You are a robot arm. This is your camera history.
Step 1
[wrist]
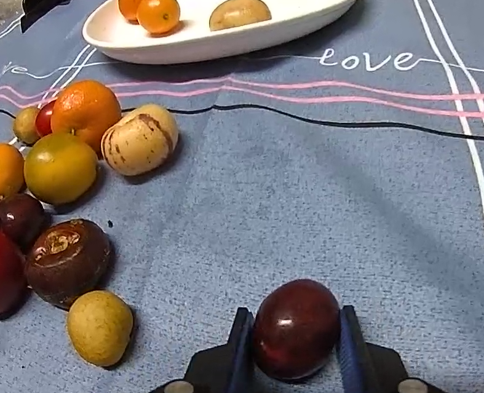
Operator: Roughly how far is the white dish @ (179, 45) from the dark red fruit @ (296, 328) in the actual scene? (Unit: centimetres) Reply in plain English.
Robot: The direct distance between the white dish @ (179, 45) and the dark red fruit @ (296, 328) works out to 19.4 centimetres.
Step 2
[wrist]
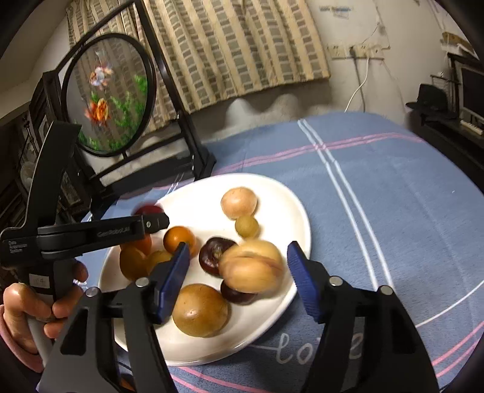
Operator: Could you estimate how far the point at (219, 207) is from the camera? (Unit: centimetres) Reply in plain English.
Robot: The point at (219, 207) has a depth from the camera of 25.8 centimetres.
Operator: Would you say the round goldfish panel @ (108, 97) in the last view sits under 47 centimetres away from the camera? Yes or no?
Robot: yes
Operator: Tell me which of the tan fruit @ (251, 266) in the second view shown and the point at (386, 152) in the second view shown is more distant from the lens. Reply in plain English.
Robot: Out of the tan fruit @ (251, 266) in the second view shown and the point at (386, 152) in the second view shown, the one further from the camera is the point at (386, 152) in the second view shown.
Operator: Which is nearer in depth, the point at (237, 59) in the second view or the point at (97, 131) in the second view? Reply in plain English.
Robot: Of the point at (237, 59) in the second view and the point at (97, 131) in the second view, nearest the camera position is the point at (97, 131) in the second view.
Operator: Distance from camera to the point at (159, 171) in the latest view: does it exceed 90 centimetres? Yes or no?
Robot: no
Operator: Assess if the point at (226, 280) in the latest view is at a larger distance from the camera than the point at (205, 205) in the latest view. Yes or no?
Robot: no
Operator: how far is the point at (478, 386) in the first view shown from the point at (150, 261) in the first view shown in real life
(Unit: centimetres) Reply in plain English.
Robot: The distance of the point at (150, 261) in the first view shown from the point at (478, 386) in the first view shown is about 13.7 centimetres.
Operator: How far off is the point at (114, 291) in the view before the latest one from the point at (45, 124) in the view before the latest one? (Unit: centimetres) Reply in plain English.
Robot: The point at (114, 291) in the view before the latest one lies at a distance from the point at (45, 124) in the view before the latest one of about 13.8 centimetres.
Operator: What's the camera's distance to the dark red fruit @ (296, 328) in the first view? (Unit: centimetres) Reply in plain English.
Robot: The z-distance from the camera to the dark red fruit @ (296, 328) in the first view is 10.2 centimetres.
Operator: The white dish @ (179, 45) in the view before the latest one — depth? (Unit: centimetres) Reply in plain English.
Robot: The white dish @ (179, 45) in the view before the latest one sits 22.9 centimetres from the camera.
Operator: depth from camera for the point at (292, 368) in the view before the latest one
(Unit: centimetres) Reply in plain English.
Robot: The distance from the camera to the point at (292, 368) in the view before the latest one is 10.3 centimetres.
